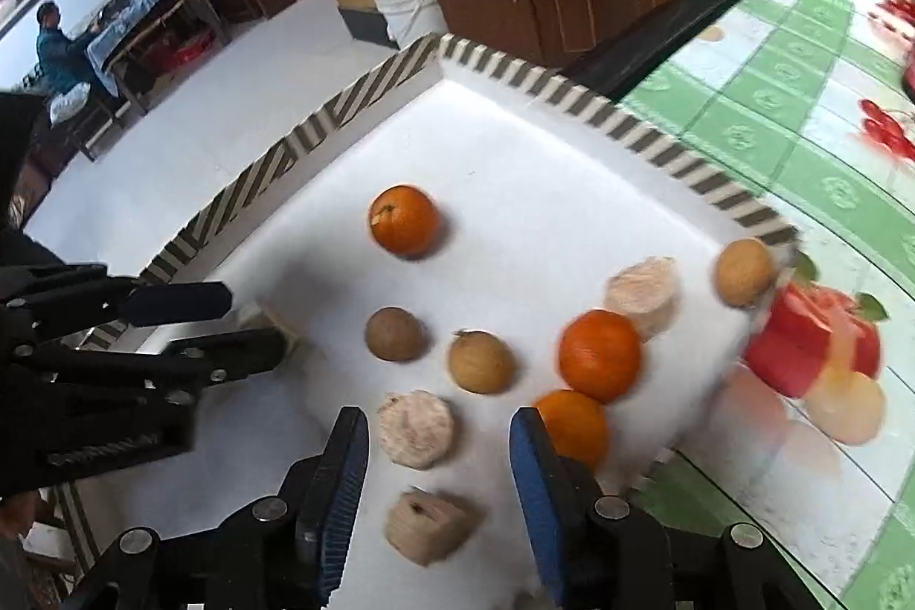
If one sentence says the orange @ x=599, y=362 is not left of centre and another says the orange @ x=599, y=362 is not right of centre, which sentence is correct, the second or the first? the first
If the camera were level and pointing due south, would the orange @ x=599, y=362 be toward the east or west? west
